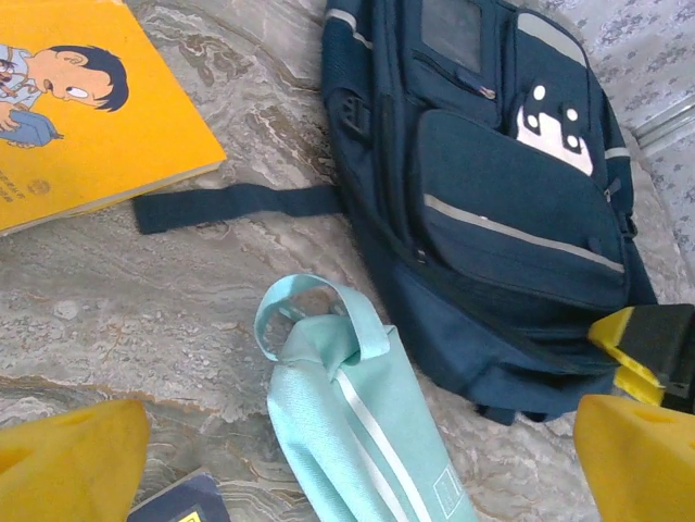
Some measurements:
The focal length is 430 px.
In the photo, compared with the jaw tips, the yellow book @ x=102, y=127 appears higher.
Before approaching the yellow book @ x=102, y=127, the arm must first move 14.7 centimetres left and 3.3 centimetres up.
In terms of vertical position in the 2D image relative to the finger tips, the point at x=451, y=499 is further down.
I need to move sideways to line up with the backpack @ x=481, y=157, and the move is 10.4 centimetres right.
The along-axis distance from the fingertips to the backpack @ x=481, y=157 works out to 27.7 centimetres.
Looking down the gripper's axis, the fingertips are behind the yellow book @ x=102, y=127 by 18.6 centimetres.
